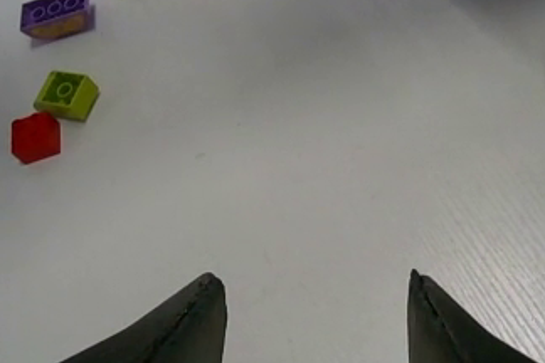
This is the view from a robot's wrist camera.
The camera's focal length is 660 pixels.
<question>To push the purple brick at <61, 14> off the nearer of the photo's left and right edges, which side of it do I poke, left or right?</question>
<answer>right</answer>
<question>If x were measured rightward from the left edge, which of the small green brick at <68, 96> and the image centre would have the higher x, the centre or the object?</question>
<answer>the centre</answer>
<question>Does hugging the left side of the frame give more or less clearance from the purple brick at <61, 14> than hugging the right side?</question>
<answer>less</answer>
